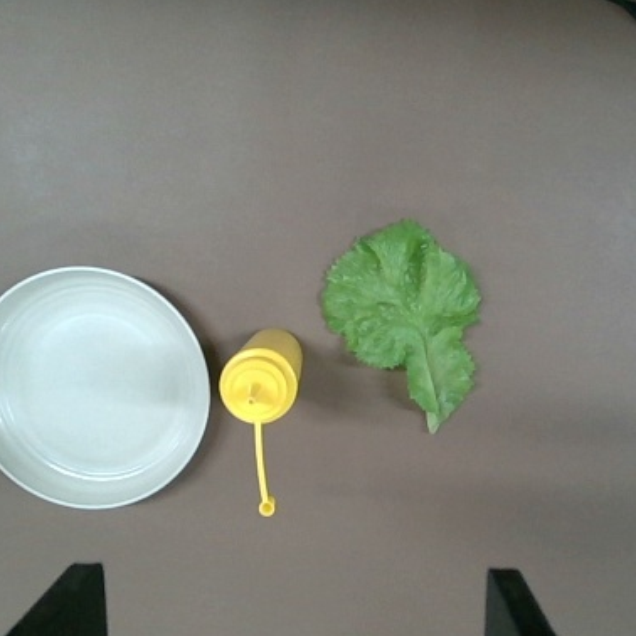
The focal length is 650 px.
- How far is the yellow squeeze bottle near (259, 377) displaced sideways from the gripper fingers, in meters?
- 0.04 m to the left
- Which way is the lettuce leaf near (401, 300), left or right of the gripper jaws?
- right
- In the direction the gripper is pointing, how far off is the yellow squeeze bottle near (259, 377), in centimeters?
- 23 cm
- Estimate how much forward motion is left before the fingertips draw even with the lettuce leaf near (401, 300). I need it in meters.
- 0.36 m
